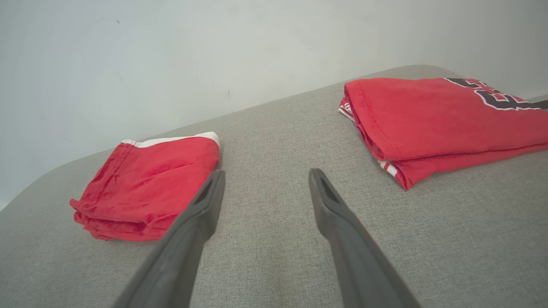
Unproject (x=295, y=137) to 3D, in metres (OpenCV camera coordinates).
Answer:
(0.032, -0.047, 0.310)

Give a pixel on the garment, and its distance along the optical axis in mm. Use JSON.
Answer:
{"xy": [150, 184], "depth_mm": 249}

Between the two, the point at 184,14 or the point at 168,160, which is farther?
the point at 184,14

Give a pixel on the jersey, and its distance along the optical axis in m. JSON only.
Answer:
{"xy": [428, 116], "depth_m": 0.231}

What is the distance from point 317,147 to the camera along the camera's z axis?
0.923 feet

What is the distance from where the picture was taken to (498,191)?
0.182 meters

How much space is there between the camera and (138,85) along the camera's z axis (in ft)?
1.949

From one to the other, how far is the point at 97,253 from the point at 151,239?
9.4 centimetres

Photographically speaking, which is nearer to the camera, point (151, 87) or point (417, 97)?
point (417, 97)

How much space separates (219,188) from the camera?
0.327 feet

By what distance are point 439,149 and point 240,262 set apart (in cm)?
22.2

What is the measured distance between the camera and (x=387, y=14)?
1.655 feet

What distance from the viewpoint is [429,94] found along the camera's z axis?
0.828ft

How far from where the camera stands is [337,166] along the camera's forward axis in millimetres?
247

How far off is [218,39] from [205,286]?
56.3 cm

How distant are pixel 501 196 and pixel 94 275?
0.423m

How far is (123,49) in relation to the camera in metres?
0.536

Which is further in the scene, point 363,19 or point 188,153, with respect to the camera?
point 363,19

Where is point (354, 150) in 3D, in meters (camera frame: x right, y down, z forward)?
(0.100, -0.024, 0.259)
